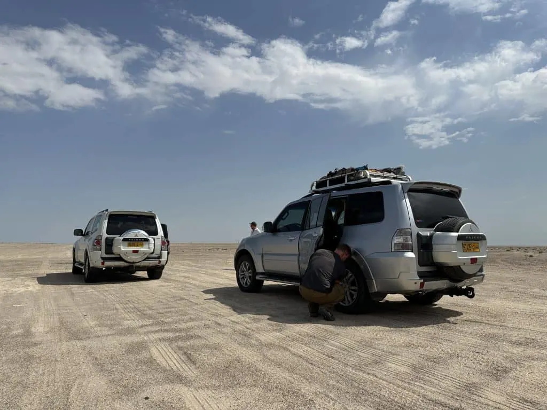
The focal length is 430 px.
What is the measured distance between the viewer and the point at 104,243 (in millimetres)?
11719

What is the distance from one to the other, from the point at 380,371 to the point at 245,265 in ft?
19.3

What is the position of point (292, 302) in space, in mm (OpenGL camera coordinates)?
(365, -1885, -8188)

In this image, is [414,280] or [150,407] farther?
[414,280]

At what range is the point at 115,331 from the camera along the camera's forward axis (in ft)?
19.1

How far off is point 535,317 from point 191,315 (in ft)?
17.6

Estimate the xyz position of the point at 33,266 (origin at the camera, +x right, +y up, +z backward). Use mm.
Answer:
(-10742, -2760, -19047)

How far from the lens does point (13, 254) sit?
3181 centimetres

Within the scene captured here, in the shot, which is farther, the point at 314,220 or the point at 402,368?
the point at 314,220

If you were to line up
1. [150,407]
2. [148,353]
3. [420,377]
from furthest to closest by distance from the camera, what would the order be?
1. [148,353]
2. [420,377]
3. [150,407]

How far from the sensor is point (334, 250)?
22.8ft

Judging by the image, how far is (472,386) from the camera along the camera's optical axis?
12.1ft

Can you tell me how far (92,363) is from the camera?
14.5 feet

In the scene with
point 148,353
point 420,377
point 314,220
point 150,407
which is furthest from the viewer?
point 314,220

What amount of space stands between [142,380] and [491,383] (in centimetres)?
314

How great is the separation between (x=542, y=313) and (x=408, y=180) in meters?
3.11

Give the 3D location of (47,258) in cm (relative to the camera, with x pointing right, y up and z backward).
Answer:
(-1440, -339, -2717)

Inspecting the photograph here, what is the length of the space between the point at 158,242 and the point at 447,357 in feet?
31.0

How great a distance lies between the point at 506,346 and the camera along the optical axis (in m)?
4.94

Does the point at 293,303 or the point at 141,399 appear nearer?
the point at 141,399

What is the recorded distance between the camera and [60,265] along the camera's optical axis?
2017 cm

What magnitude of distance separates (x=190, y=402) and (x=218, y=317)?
3293 millimetres

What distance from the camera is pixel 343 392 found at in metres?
3.59
